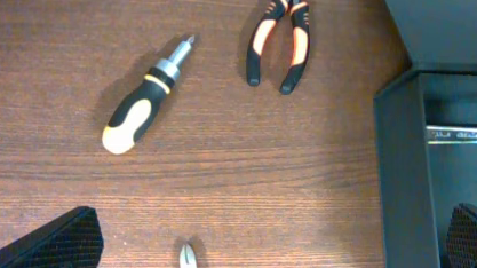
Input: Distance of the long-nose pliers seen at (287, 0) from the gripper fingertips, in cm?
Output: 28.3 cm
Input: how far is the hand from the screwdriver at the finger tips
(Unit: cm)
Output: 22.5 cm
